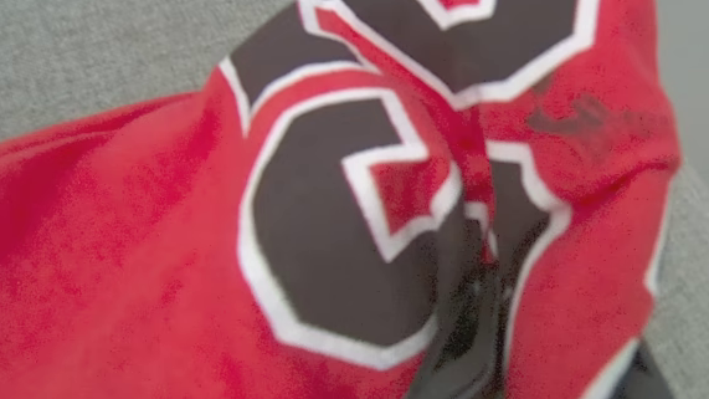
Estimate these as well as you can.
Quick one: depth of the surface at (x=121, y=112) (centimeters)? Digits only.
14.4
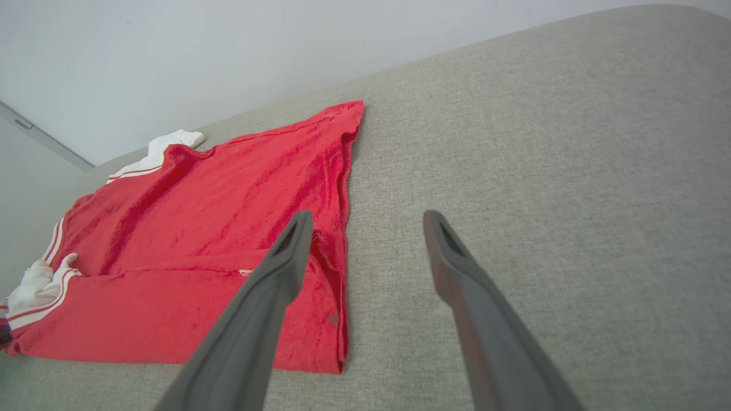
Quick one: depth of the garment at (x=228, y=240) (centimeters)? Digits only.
23.6
